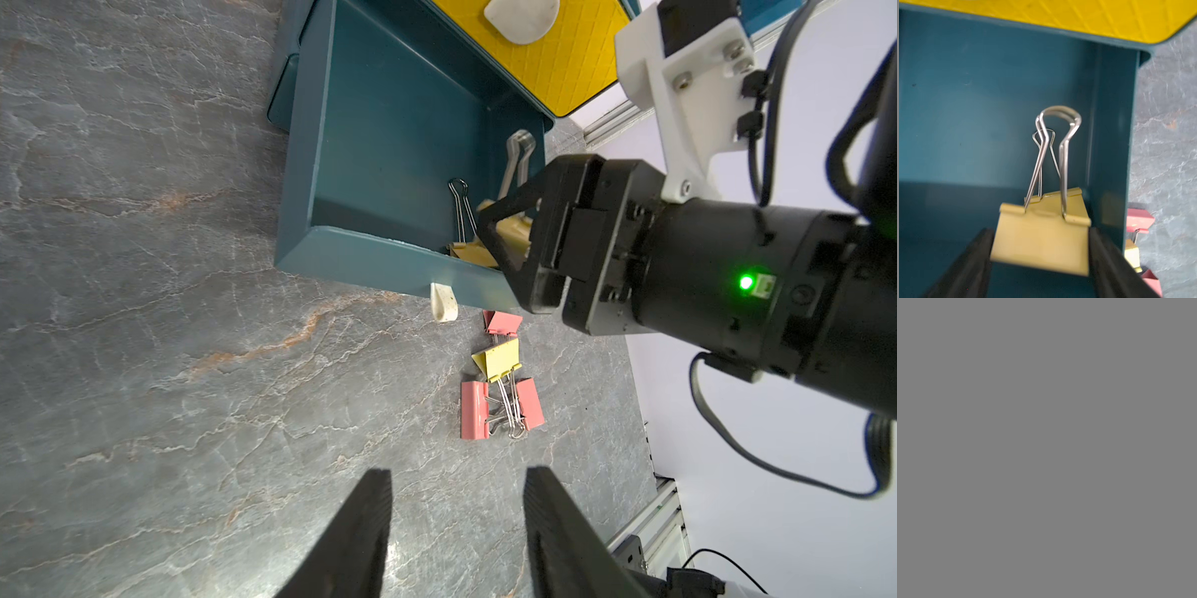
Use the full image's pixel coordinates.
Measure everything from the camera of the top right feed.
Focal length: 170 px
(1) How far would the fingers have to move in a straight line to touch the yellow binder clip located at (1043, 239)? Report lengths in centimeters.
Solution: 0.9
